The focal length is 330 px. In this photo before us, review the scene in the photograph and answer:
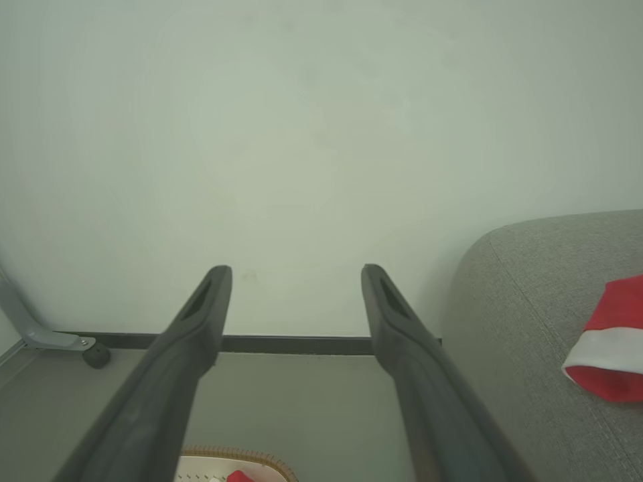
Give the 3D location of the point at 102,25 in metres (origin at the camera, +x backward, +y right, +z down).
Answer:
(-0.481, -0.321, -0.315)

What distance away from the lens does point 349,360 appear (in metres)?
0.684

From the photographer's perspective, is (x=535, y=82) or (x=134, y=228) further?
(x=134, y=228)

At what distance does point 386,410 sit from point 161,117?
62.5 cm

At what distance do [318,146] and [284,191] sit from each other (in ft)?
0.307

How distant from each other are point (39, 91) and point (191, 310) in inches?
27.15

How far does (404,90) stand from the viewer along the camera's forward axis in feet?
1.513

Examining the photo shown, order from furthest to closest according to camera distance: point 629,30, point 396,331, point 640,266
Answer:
point 629,30 → point 640,266 → point 396,331

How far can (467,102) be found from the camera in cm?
45.5

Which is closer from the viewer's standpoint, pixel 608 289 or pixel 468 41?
pixel 608 289

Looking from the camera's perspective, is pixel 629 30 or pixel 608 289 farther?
pixel 629 30

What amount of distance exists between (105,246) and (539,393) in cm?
75.9

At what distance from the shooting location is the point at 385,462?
49.2 cm

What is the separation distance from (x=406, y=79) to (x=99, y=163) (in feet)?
1.754

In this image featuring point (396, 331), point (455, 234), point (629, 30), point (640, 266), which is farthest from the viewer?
point (455, 234)

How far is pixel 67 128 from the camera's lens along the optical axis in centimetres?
56.6

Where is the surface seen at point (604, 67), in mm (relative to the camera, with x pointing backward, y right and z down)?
(-410, 342, -209)

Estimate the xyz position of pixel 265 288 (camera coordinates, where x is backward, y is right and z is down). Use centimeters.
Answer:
(-65.4, -11.3, 9.4)

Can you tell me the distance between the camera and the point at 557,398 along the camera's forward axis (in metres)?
0.241

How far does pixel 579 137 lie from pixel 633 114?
2.49 inches

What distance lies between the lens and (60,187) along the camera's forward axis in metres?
0.624

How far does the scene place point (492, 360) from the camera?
340mm

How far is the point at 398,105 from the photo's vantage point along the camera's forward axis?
471mm
